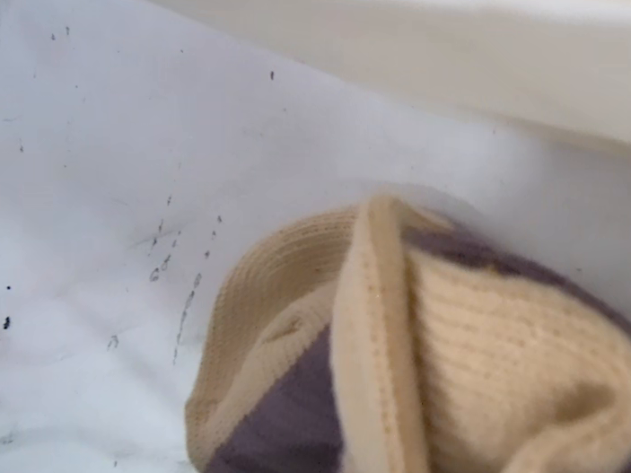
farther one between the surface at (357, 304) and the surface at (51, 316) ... The surface at (51, 316)
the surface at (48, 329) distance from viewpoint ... 0.279 metres
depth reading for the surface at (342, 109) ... 0.154 metres
